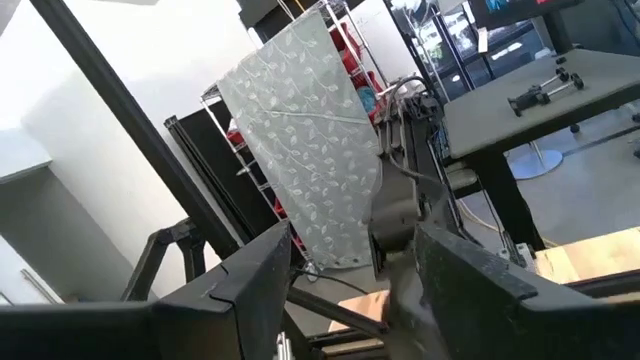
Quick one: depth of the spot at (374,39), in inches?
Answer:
104.1 in
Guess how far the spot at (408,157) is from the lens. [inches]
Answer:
15.5 in
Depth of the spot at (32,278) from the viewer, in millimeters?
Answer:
3066 mm
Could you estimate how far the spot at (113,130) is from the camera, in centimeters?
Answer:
282.1 cm
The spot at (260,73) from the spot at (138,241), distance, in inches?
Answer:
89.9 in
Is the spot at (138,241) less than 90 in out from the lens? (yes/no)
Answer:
no
